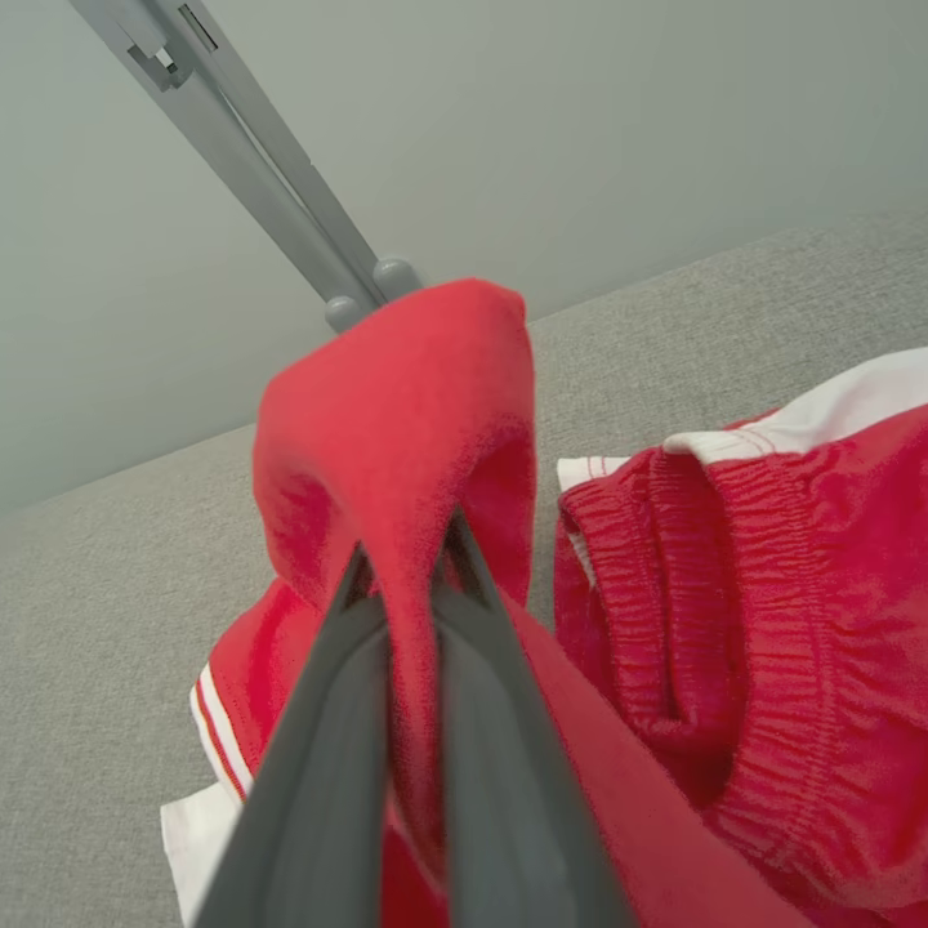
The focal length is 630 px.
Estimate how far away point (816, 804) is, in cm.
11.7
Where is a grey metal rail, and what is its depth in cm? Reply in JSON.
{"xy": [239, 143], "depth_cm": 50.5}
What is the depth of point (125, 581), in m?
0.300
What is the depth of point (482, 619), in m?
0.079
